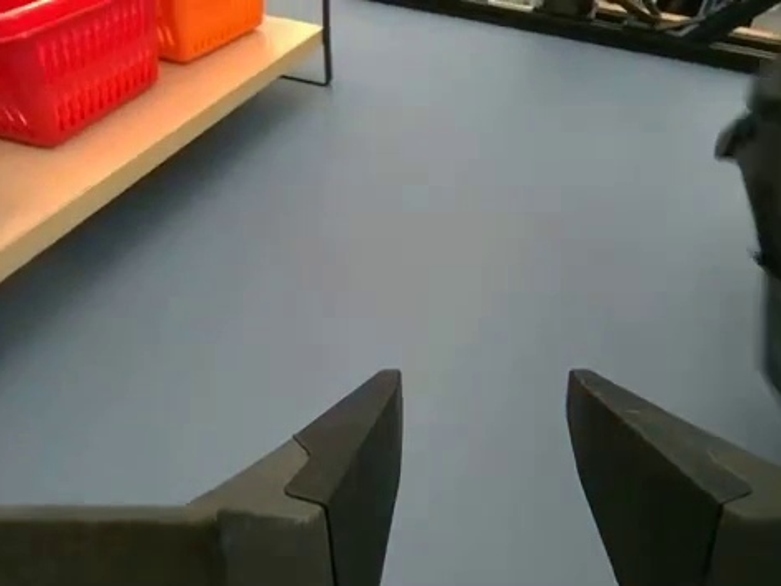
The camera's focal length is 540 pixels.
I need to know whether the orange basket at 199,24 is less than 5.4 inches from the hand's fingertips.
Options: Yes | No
No
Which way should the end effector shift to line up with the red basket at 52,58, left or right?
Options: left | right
left
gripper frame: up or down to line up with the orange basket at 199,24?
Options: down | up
up
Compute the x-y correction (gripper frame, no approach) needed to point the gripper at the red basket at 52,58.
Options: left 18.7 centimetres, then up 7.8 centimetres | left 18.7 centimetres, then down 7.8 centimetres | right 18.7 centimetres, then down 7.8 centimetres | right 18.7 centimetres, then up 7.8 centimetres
left 18.7 centimetres, then up 7.8 centimetres
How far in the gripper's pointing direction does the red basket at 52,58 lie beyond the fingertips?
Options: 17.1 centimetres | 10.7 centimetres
17.1 centimetres
